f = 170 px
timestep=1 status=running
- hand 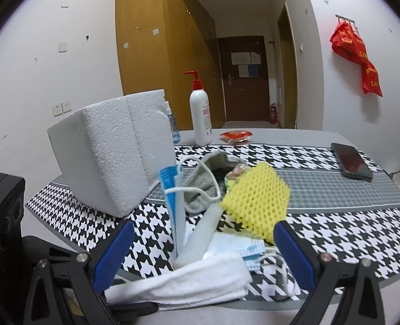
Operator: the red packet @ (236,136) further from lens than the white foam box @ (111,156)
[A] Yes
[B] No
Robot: A
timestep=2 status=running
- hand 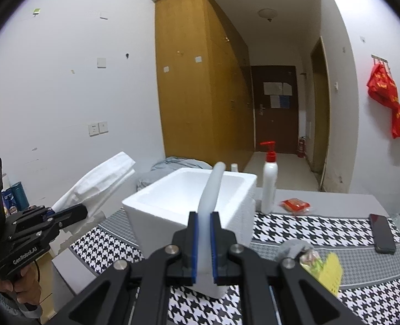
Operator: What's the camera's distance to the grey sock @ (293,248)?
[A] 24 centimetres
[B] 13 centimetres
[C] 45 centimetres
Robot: A
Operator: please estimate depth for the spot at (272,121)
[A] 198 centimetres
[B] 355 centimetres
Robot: B
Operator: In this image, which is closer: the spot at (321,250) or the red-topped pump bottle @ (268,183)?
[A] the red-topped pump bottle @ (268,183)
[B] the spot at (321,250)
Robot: B
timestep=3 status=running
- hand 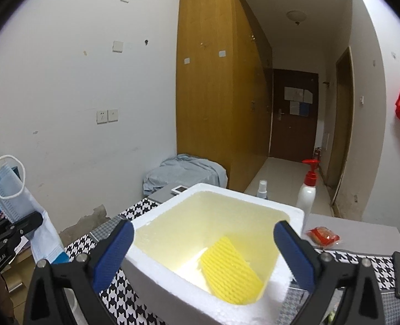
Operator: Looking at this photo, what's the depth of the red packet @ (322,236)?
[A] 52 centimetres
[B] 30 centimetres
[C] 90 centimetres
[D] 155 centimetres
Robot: B
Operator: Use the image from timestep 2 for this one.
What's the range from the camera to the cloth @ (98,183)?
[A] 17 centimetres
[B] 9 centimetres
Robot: A
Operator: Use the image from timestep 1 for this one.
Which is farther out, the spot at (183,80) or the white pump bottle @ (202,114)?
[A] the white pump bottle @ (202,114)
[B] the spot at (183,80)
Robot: B
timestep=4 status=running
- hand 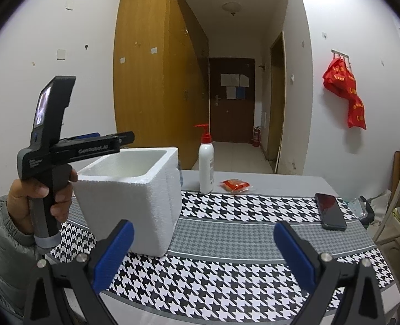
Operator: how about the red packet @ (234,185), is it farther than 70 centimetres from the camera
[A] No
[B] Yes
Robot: A
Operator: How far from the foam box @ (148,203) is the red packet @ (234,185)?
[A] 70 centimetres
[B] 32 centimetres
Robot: B
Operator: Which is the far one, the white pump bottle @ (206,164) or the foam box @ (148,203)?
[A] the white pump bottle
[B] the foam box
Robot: A
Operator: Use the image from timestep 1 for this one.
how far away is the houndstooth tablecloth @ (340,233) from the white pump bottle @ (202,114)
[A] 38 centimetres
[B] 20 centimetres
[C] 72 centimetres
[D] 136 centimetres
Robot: A
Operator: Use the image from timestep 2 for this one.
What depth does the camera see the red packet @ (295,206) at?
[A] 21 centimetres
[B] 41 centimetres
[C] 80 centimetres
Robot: B
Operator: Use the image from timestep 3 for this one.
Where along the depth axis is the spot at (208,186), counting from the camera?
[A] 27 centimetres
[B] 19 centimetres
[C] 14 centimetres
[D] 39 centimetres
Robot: A
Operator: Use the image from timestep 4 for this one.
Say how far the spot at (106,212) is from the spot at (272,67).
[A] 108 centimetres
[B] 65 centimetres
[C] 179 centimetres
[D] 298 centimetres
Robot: D
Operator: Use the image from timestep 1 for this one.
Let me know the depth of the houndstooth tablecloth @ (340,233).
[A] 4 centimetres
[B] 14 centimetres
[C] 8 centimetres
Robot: B
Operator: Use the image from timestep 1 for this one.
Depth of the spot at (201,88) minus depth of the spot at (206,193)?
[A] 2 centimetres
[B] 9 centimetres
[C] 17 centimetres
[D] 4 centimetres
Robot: C
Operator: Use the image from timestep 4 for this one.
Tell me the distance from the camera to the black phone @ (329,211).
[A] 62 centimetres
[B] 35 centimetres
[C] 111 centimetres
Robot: B
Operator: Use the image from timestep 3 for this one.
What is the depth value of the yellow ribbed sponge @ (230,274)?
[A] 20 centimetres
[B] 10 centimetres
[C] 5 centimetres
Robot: A
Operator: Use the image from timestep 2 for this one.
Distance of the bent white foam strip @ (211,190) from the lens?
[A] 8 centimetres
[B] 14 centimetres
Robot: B
